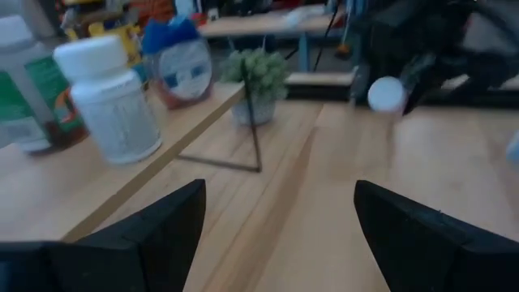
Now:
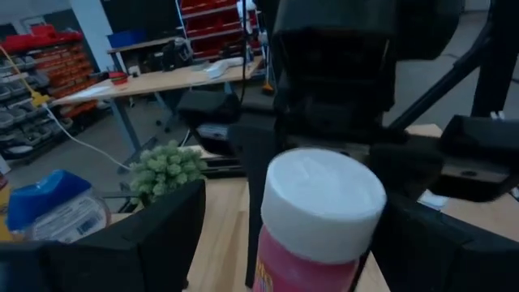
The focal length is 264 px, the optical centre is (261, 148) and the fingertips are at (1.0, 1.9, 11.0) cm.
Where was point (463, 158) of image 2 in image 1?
out of view
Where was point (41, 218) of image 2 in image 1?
[168, 48]
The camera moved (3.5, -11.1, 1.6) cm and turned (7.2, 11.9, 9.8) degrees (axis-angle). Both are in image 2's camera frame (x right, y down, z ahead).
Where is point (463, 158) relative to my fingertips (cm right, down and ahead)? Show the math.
Match in image 1: out of view, so can't triangulate
Estimated depth ≈ 12.6 cm
Right of the camera ≈ 9.8 cm
Down from the camera ≈ 0.5 cm
From the fingertips = (right, down, depth) − fingertips = (9.8, 0.5, 12.6) − (1.0, 1.9, 11.0) = (8.8, -1.4, 1.6) cm
Would the fingertips close on that exact spot? no
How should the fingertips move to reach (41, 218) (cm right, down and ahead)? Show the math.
Match in image 1: (168, 48)
Lens distortion: small
Without the rotation = (168, 48) rotated by (-7.2, -11.9, -9.8) degrees = (91, 99)
Parallax in y = 99 − 218 = -119 px
Pixels from centre = 99 − 148 = -49 px
Depth = (focal length × move down − pixels from centre × move ahead) ÷ parallax = (264 × (-11.1) − (-49) × 1.6) ÷ (-119) = (-2930.4 − (-78.4)) ÷ (-119) = -2852 ÷ (-119) = 24.0 cm
Right of the camera ≈ -20.3 cm
Down from the camera ≈ 6.5 cm
From the fingertips = (right, down, depth) − fingertips = (-20.3, 6.5, 24.0) − (1.0, 1.9, 11.0) = (-21.3, 4.6, 13.0) cm
Would the fingertips close on that exact spot? no
